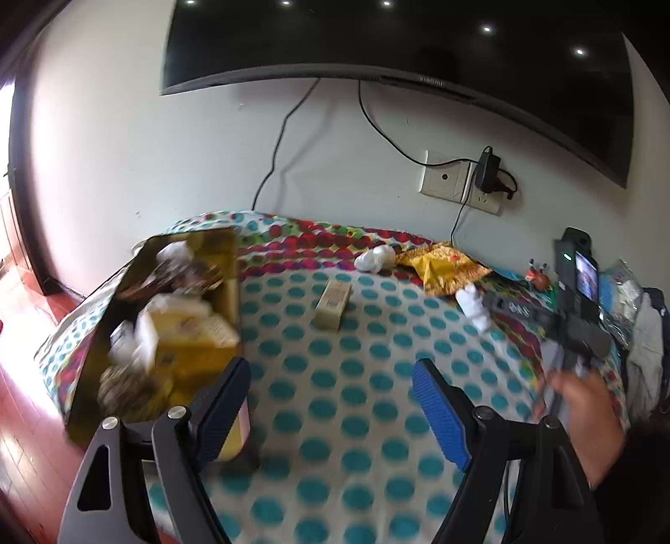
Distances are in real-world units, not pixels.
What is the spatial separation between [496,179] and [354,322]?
0.373 meters

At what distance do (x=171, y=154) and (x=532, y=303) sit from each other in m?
0.857

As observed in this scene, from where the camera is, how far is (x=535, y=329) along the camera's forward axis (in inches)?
12.62

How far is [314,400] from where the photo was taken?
8.57 inches

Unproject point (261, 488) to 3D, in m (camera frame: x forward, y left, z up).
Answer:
(0.144, 0.052, -0.149)

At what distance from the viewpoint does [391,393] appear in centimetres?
23.0

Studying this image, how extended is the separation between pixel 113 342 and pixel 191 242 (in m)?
0.232

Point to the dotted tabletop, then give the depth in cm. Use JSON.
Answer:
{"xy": [335, 376], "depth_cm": 24.3}

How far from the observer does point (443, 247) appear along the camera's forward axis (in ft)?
1.351

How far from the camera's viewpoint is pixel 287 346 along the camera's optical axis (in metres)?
0.267

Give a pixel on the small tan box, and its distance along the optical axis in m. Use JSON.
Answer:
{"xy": [332, 303], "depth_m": 0.290}

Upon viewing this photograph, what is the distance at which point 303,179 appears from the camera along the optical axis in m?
0.470

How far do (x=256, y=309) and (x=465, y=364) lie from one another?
0.261m

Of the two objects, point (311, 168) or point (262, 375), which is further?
point (311, 168)

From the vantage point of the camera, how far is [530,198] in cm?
38.5

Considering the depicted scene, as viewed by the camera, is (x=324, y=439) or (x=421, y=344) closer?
(x=324, y=439)

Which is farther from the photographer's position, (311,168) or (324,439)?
(311,168)

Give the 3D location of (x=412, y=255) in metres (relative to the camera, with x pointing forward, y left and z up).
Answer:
(0.445, -0.147, 0.059)

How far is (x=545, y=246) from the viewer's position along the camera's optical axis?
425 mm

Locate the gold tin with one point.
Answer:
(228, 267)
